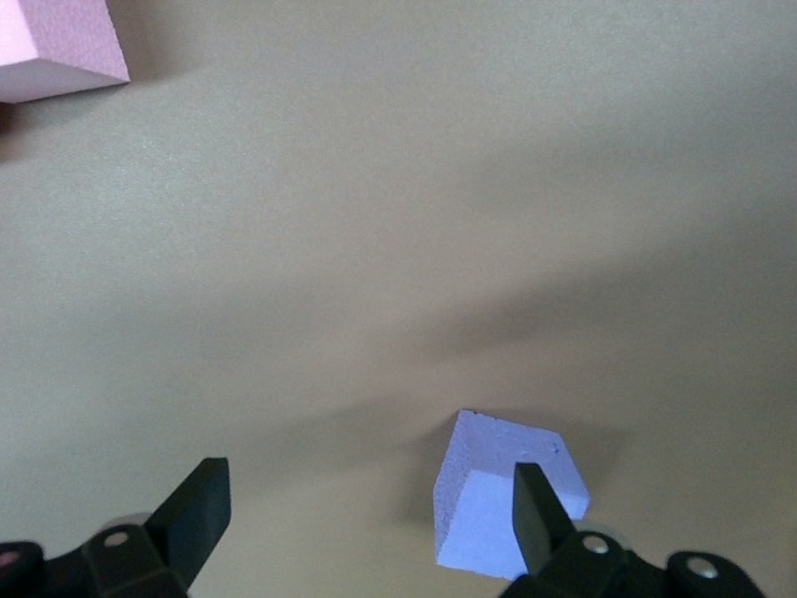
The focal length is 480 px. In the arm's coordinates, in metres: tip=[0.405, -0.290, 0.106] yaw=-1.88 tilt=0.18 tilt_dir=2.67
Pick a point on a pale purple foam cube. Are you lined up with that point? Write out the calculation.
Pale purple foam cube: at (59, 44)
Going straight down, the gripper lands at: (389, 361)
Error right in the image ≈ -0.124 m
Error up in the image ≈ 0.156 m
Image right, in the arm's axes = (cos(yaw), sin(yaw)) = (cos(-1.88), sin(-1.88)) = (-0.304, -0.953)
Image up, in the arm's axes = (-sin(yaw), cos(yaw)) = (0.953, -0.304)
Move = error right × image right + error up × image up = -0.124 × (-0.304, -0.953) + 0.156 × (0.953, -0.304) = (0.186, 0.071) m
Goal = tip + move = (0.405, -0.290) + (0.186, 0.071) = (0.591, -0.219) m
Length of the move = √(0.186² + 0.071²) = 0.199 m
Lined up (within 0.02 m)? 0.199 ≥ 0.02, so no
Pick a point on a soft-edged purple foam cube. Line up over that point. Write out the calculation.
Soft-edged purple foam cube: at (475, 536)
Going straight down, the gripper lands at: (389, 361)
Error right in the image ≈ 0.044 m
Error up in the image ≈ -0.071 m
Image right, in the arm's axes = (cos(yaw), sin(yaw)) = (cos(-1.88), sin(-1.88)) = (-0.304, -0.953)
Image up, in the arm's axes = (-sin(yaw), cos(yaw)) = (0.953, -0.304)
Move = error right × image right + error up × image up = 0.044 × (-0.304, -0.953) + (-0.071) × (0.953, -0.304) = (-0.081, -0.020) m
Goal = tip + move = (0.405, -0.290) + (-0.081, -0.020) = (0.324, -0.310) m
Length of the move = √((-0.081)² + (-0.020)²) = 0.083 m
Lined up to begin with (within 0.02 m)? 0.083 ≥ 0.02, so no
